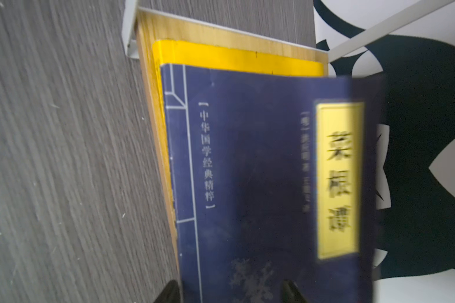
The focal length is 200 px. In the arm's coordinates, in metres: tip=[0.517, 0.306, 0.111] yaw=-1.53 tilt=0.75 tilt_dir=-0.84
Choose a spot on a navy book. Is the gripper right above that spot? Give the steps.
Navy book: at (253, 181)
Spot straight below the gripper: (219, 280)
Offset right in the picture ≈ 0.019 m
Offset up in the picture ≈ 0.047 m
Picture right, in the arm's axes = (cos(yaw), sin(yaw)) = (cos(-1.53), sin(-1.53)) = (0.041, -0.999)
Picture up, in the arm's axes = (-sin(yaw), cos(yaw)) = (0.999, 0.041)
Move = offset right * picture right + offset up * picture up = 0.019 * (0.041, -0.999) + 0.047 * (0.999, 0.041) = (0.048, -0.017) m
New position = tip + move = (0.517, 0.306) + (0.048, -0.017) = (0.565, 0.289) m
Distance to move = sqrt(0.048^2 + (-0.017)^2) = 0.051 m
Lined up (within 0.02 m)? 0.051 >= 0.02, so no
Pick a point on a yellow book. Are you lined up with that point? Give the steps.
Yellow book: at (238, 57)
Spot straight below the gripper: (219, 280)
Offset right in the picture ≈ 0.027 m
Offset up in the picture ≈ 0.124 m
Picture right, in the arm's axes = (cos(yaw), sin(yaw)) = (cos(-1.53), sin(-1.53)) = (0.041, -0.999)
Picture up, in the arm's axes = (-sin(yaw), cos(yaw)) = (0.999, 0.041)
Move = offset right * picture right + offset up * picture up = 0.027 * (0.041, -0.999) + 0.124 * (0.999, 0.041) = (0.125, -0.022) m
New position = tip + move = (0.517, 0.306) + (0.125, -0.022) = (0.642, 0.284) m
Distance to move = sqrt(0.125^2 + (-0.022)^2) = 0.127 m
Lined up (within 0.02 m)? 0.127 >= 0.02, so no
